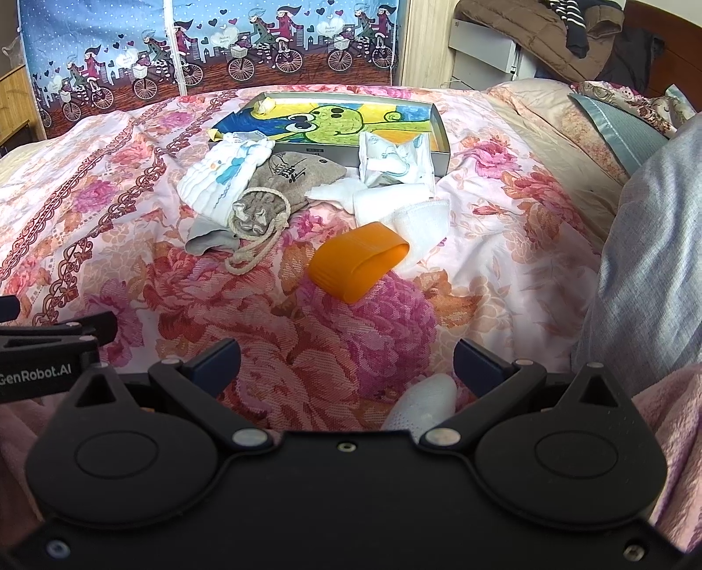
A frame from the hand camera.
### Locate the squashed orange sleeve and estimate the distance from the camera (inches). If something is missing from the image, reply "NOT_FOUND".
(357, 261), 11.2 inches

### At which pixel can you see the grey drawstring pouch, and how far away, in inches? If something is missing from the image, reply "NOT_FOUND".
(281, 184), 14.5 inches

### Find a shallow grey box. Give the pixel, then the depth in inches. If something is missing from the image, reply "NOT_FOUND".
(440, 131), 20.0 inches

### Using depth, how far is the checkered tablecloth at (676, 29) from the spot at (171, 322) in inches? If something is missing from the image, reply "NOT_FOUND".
NOT_FOUND

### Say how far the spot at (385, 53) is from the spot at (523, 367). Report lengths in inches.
52.6

